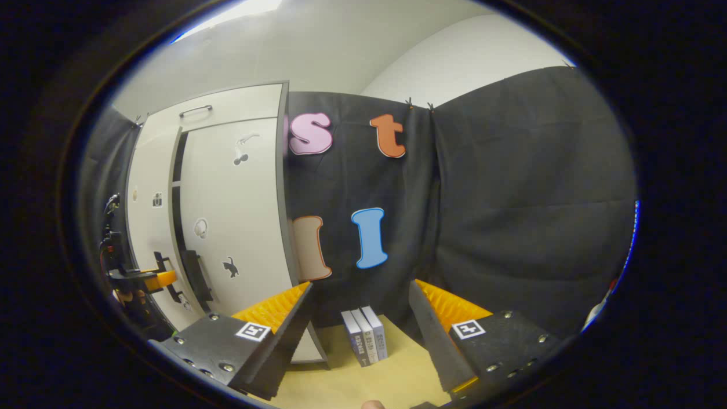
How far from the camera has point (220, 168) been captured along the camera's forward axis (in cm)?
32.5

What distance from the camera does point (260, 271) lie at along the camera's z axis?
34.3 cm

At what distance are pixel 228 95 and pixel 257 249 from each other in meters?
0.492

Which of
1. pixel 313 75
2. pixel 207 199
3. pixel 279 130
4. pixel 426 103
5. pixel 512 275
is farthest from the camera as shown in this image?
pixel 313 75

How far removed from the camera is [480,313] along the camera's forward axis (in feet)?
0.260

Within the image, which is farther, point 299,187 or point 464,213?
point 464,213

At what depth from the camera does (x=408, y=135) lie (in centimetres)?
92.0

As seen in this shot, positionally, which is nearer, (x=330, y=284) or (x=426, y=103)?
(x=330, y=284)

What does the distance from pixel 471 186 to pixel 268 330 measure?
3.098 ft

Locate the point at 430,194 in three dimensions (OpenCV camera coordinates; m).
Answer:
(0.350, -0.061, 0.930)

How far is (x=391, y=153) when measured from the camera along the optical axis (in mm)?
869

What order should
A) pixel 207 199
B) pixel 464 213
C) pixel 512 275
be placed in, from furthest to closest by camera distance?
pixel 464 213 → pixel 512 275 → pixel 207 199

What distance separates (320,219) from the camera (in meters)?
0.746

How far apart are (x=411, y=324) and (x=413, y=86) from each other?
2.155 m

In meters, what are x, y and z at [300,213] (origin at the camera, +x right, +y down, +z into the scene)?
(-0.252, 0.040, 0.718)

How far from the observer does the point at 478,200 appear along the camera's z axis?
0.761m

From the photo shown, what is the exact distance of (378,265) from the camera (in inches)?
33.66

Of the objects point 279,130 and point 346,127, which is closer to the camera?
point 279,130

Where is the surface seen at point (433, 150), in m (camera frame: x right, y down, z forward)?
(0.396, -0.347, 0.960)

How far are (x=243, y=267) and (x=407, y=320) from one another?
1.044 meters

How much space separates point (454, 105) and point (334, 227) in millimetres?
1026

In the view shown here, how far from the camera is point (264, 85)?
1.249 ft

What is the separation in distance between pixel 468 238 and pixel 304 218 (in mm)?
761
